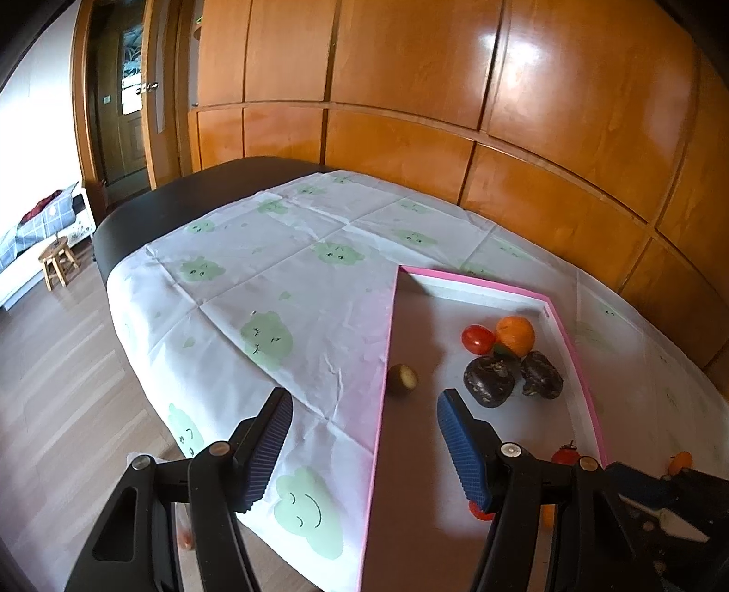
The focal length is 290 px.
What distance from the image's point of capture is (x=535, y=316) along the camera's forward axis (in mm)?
291

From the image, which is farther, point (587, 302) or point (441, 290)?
point (587, 302)

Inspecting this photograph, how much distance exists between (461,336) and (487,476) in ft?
0.671

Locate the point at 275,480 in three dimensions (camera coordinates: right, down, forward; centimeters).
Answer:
(-5.8, 11.8, 14.8)

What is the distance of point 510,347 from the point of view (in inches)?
8.80

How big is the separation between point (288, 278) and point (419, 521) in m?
0.261

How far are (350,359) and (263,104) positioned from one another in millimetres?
840

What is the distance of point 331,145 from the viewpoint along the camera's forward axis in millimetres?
650

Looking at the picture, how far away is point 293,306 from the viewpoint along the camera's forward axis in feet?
0.893

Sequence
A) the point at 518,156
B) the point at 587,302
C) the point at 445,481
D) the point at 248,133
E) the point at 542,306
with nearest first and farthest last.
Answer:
the point at 445,481, the point at 542,306, the point at 587,302, the point at 518,156, the point at 248,133

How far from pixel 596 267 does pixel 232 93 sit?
115.6 cm

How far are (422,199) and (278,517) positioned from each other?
53.7 cm

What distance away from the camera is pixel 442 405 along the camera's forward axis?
10.6 cm

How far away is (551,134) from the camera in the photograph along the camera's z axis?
364 millimetres

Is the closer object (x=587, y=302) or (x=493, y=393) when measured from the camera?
(x=493, y=393)

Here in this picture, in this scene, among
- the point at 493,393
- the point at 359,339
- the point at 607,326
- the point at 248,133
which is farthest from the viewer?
the point at 248,133

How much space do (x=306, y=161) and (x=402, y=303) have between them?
61.1cm

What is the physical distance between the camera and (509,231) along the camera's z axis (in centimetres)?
48.1

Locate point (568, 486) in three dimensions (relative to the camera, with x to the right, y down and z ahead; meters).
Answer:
(0.060, 0.054, 0.052)

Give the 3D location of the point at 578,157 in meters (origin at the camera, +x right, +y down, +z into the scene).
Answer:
(0.379, -0.256, 0.353)

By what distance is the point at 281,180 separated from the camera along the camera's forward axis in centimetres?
54.9

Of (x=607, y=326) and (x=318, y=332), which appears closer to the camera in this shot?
(x=318, y=332)

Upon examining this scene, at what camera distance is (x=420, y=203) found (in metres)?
0.507
